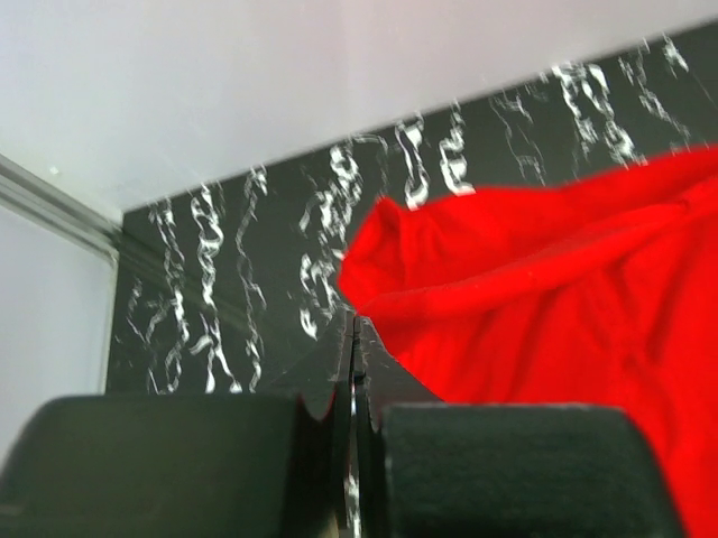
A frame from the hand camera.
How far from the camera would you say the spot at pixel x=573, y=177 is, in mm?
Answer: 371
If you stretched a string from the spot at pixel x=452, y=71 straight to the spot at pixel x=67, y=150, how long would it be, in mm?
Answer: 372
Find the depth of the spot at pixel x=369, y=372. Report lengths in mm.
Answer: 95
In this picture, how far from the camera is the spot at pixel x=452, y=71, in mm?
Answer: 403
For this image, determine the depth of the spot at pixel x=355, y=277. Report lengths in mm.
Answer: 386
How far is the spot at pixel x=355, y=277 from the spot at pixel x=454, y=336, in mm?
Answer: 102
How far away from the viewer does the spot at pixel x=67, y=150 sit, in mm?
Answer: 413
